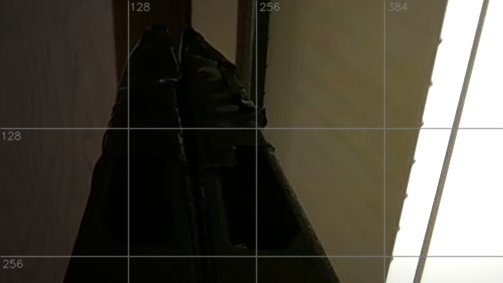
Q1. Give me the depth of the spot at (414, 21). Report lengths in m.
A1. About 0.290 m

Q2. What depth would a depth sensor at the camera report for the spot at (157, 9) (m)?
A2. About 0.679 m

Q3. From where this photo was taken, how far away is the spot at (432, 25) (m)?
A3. About 0.279 m

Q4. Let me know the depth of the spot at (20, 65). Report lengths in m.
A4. About 0.638 m

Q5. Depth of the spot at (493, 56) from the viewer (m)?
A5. About 0.295 m

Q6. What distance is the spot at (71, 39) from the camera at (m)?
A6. About 0.652 m

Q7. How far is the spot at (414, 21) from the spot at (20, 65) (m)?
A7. About 0.474 m

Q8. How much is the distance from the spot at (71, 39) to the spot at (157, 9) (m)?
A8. About 0.102 m

